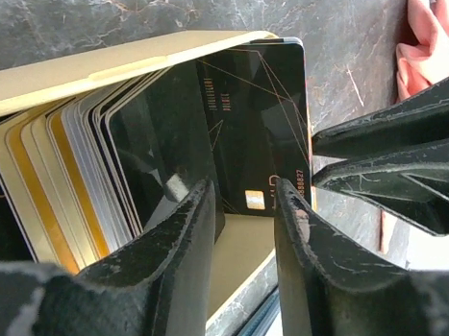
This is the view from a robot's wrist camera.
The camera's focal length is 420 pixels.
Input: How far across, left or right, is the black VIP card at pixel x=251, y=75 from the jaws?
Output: right: 4 millimetres
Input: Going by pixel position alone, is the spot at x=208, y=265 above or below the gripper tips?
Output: below
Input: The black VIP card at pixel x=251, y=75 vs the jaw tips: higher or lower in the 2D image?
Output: higher
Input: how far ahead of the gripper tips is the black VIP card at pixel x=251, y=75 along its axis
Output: ~46 millimetres
